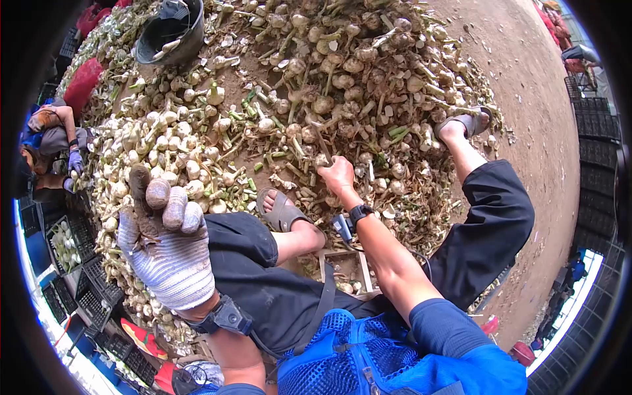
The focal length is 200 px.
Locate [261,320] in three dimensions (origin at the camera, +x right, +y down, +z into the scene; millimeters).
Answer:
(-98, 194, 264)

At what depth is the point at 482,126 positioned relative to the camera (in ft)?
1.781

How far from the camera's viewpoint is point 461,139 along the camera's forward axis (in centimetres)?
52.5

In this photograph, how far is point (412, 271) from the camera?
0.308 m

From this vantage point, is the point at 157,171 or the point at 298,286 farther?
the point at 157,171

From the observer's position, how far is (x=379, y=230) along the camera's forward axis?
39.6cm

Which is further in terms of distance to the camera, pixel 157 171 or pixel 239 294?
pixel 157 171

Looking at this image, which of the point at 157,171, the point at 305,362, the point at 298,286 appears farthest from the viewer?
the point at 157,171

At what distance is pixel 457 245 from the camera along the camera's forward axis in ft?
1.061

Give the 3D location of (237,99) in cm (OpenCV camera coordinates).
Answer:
(-29.6, -33.5, 58.8)

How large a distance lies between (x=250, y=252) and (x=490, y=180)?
1.639ft

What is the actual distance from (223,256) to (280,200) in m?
0.382

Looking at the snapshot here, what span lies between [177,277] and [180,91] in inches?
27.66

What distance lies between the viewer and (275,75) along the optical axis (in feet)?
1.898

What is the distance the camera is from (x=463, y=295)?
28.1 centimetres

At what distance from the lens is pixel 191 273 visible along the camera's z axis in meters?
0.158

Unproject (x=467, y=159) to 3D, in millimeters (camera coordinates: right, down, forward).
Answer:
(387, -101, 435)

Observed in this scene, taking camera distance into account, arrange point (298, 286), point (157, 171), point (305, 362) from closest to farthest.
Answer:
point (305, 362) → point (298, 286) → point (157, 171)

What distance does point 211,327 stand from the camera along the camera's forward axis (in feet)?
0.594

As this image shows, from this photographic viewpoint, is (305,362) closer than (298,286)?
Yes

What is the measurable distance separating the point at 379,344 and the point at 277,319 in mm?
171

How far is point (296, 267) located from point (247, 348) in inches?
19.14
